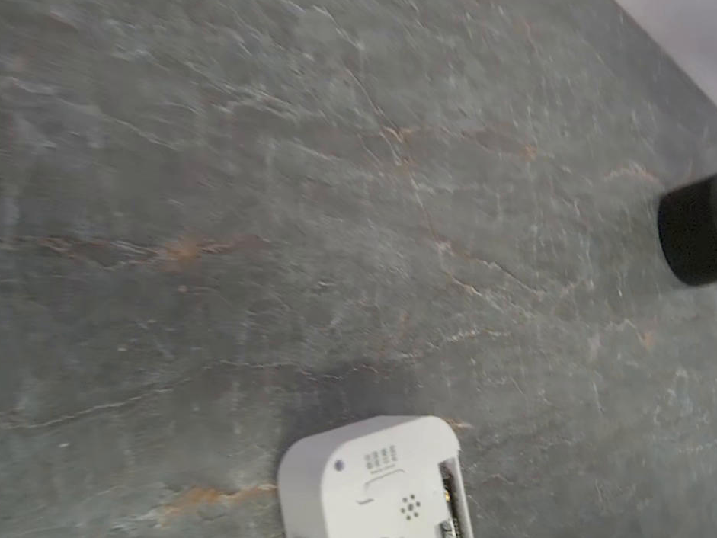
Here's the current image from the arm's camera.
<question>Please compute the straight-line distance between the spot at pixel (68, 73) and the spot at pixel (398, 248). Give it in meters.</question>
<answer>0.17 m</answer>
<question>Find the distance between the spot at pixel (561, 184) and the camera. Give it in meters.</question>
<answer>0.40 m</answer>
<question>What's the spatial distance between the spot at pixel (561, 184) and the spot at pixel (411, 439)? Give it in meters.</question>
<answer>0.26 m</answer>
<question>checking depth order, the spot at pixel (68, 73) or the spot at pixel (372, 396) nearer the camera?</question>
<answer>the spot at pixel (68, 73)</answer>
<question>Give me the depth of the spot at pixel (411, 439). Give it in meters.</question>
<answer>0.22 m</answer>
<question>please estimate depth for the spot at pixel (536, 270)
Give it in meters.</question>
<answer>0.37 m</answer>
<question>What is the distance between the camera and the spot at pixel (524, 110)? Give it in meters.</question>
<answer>0.40 m</answer>
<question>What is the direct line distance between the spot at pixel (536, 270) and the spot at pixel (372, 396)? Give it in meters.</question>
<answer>0.16 m</answer>
